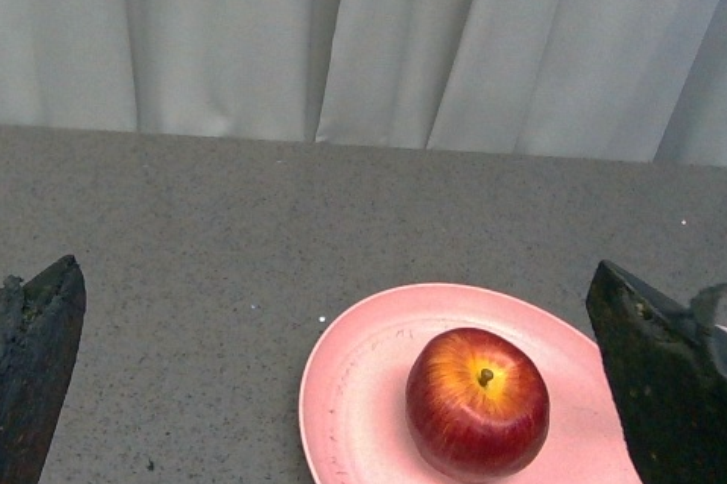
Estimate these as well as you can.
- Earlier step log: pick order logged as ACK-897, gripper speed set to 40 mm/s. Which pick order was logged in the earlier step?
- The pick order logged was ACK-897.
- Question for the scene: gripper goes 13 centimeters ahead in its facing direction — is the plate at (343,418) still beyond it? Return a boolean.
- true
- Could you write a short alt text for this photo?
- A red and yellow apple sits on a pink plate between two dark gripper fingers.
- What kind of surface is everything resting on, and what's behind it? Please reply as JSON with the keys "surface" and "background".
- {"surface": "grey speckled countertop", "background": "pale grey curtain"}
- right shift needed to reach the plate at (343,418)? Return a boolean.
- true
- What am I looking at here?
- A wrist or gripper camera view shows a red apple with a yellow patch around its stem on a pink plate, on a speckled grey surface in front of a pale curtain.
